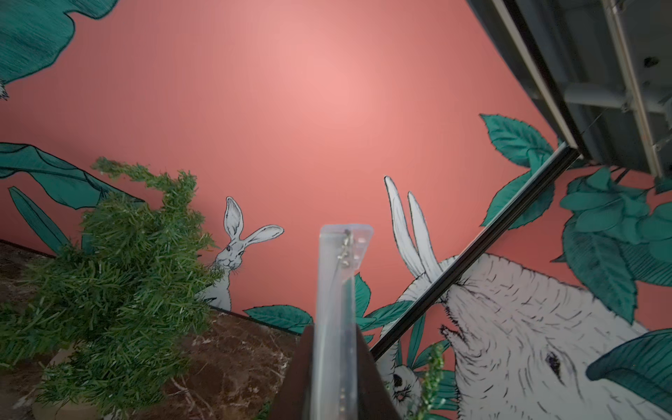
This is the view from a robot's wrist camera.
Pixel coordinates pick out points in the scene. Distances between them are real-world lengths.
Straight-line distance, pixel (413, 202) to pixel (379, 92): 31 centimetres.
Straight-line distance, pixel (282, 351) to pixel (392, 150): 62 centimetres.
Straight-line distance, pixel (291, 116) to pixel (402, 60): 28 centimetres.
